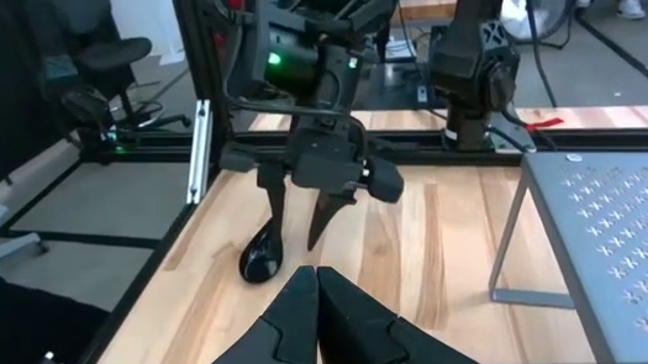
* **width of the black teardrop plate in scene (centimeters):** 5.9
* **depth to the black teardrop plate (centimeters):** 43.4
